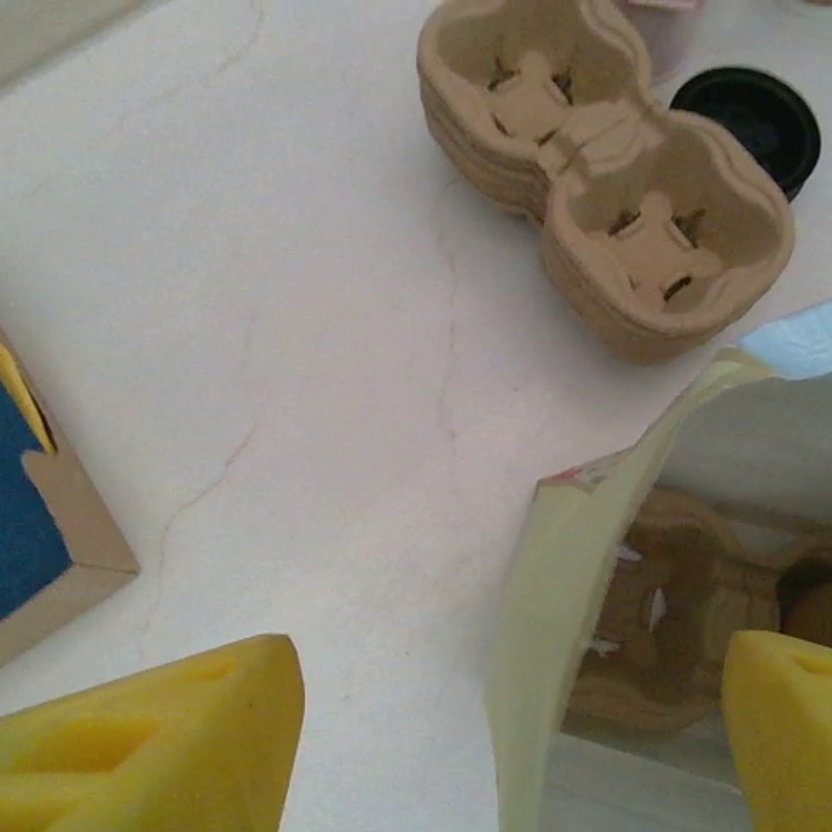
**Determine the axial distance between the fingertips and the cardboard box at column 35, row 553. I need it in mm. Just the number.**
171

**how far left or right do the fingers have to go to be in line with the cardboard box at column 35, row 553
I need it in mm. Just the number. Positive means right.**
-208

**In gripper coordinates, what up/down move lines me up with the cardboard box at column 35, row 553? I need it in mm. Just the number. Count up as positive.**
-112

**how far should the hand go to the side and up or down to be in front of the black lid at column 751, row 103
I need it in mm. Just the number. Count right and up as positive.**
+146, +65

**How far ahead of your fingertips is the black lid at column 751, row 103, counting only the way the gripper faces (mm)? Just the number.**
379

